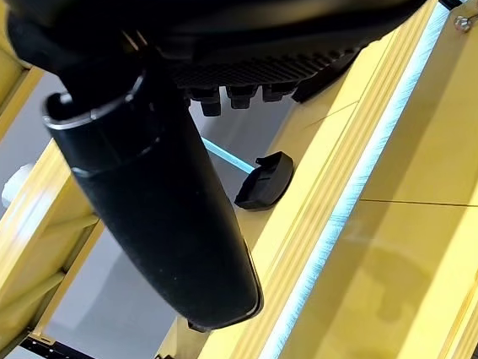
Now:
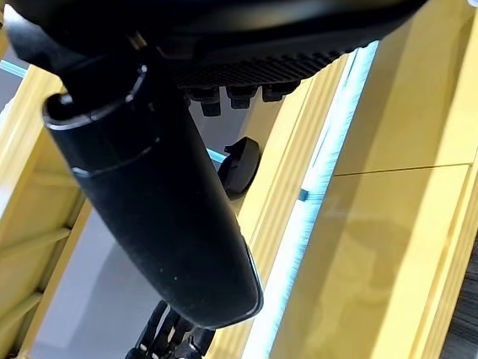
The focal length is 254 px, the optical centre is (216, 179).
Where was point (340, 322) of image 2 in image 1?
[350, 349]
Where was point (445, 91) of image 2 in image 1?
out of view
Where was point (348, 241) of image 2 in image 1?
[368, 269]
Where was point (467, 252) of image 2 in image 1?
out of view
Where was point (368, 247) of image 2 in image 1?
[389, 278]
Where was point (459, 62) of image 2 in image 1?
out of view
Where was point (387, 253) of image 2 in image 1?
[409, 287]
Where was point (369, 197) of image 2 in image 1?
[396, 227]
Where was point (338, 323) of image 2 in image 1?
[348, 351]
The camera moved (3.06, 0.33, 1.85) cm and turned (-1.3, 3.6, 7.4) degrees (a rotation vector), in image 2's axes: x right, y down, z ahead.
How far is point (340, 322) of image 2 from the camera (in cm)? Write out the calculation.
Same point in image 1: (350, 349)
Lens distortion: small
With the camera's turn undone = (350, 349) rotated by (1.3, -3.6, -7.4) degrees = (348, 319)
Disparity in x = 348 - 340 = 8 px, too small to triangulate
Depth: about 64.4 cm
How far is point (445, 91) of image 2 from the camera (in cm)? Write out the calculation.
Same point in image 1: out of view, so can't triangulate
Depth: about 61.9 cm
